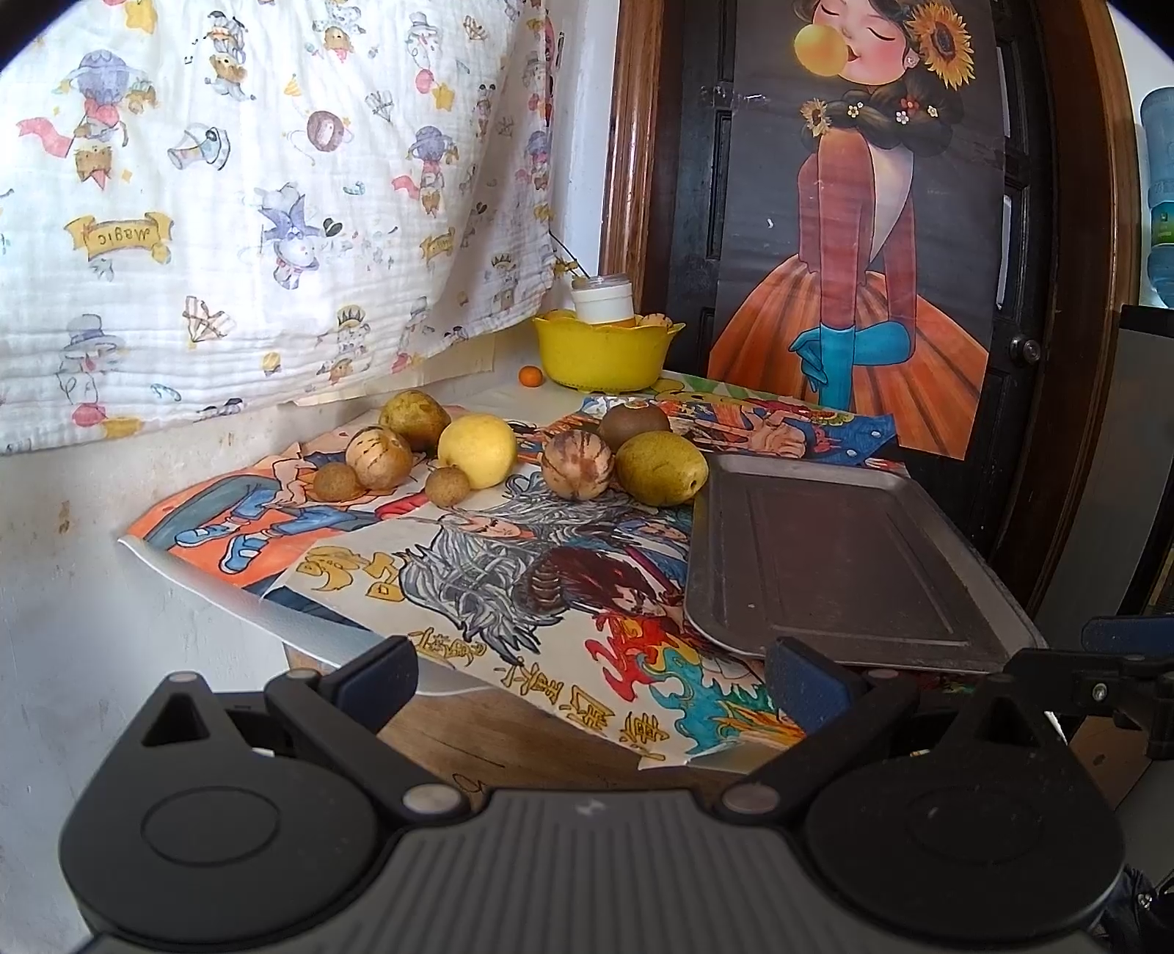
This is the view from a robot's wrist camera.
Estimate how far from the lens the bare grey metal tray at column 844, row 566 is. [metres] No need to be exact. ~0.32 metres
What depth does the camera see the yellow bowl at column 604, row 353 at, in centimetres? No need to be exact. ~69 centimetres
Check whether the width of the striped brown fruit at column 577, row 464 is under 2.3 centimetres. no
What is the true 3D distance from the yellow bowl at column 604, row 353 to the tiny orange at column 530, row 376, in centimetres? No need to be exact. ~12 centimetres
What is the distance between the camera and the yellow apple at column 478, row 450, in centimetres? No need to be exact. ~37 centimetres
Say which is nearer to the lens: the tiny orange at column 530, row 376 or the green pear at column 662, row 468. the green pear
